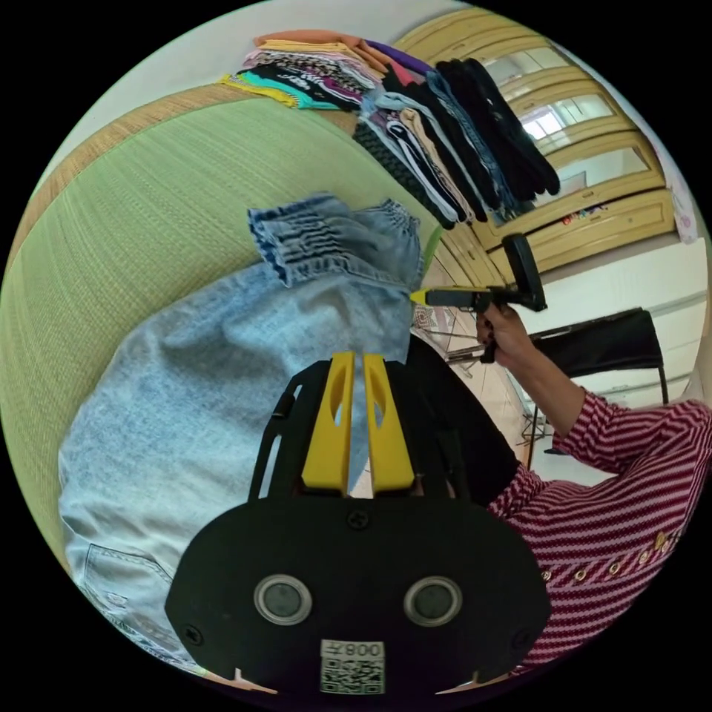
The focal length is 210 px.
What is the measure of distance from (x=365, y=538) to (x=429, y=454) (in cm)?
3.8

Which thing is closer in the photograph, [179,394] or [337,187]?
[179,394]

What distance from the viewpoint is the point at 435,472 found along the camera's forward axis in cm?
6.3

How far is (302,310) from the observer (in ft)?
0.752

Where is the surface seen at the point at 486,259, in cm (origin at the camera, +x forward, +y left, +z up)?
(116.1, -86.7, 69.5)

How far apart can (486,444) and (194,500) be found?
0.421 m

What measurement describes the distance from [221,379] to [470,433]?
0.360 m

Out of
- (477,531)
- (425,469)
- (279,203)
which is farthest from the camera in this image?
(279,203)

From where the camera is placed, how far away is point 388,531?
44 mm

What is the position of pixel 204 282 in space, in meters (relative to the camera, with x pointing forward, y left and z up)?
(0.193, 0.181, 0.094)

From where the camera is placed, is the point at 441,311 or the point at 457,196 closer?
the point at 457,196

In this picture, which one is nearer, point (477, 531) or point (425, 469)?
point (477, 531)

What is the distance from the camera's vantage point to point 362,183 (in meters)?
0.364

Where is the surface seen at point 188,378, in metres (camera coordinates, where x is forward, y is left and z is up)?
(0.163, 0.166, -0.016)

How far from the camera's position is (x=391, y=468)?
6.6 centimetres

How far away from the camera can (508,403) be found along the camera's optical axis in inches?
82.58

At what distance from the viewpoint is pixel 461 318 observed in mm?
1527

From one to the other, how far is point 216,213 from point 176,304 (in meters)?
0.162

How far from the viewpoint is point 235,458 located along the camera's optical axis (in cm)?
18.5

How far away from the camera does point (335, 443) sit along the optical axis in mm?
74

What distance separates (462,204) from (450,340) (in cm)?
99.2

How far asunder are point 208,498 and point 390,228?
0.507 metres

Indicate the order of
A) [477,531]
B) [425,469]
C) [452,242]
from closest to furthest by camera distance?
[477,531] → [425,469] → [452,242]
